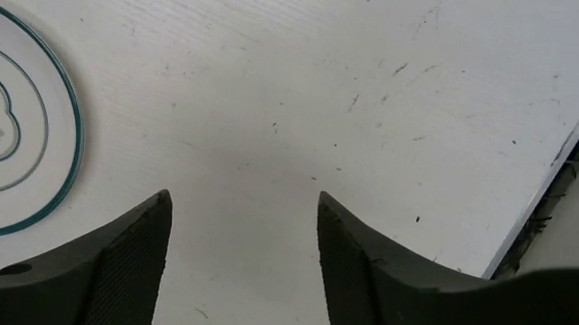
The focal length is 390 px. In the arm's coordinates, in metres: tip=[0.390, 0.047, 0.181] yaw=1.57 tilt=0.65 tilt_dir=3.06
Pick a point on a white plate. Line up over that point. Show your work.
White plate: pixel (12, 141)
Going straight down, the gripper lands at: (239, 125)
Offset right in the image ~ -0.178 m
Offset up in the image ~ -0.012 m
Image right, in the arm's axes = (cos(yaw), sin(yaw)) = (cos(1.57), sin(1.57)) = (0.001, 1.000)
Image up, in the arm's axes = (-sin(yaw), cos(yaw)) = (-1.000, 0.001)
Move = offset right * image right + offset up * image up = -0.178 * (0.001, 1.000) + (-0.012) * (-1.000, 0.001) = (0.012, -0.178) m
Goal = tip + move = (0.390, 0.047) + (0.012, -0.178) = (0.402, -0.131) m
Length of the move = sqrt(0.012**2 + (-0.178)**2) = 0.178 m
Lined up before moving (within 0.02 m)? 0.178 >= 0.02, so no
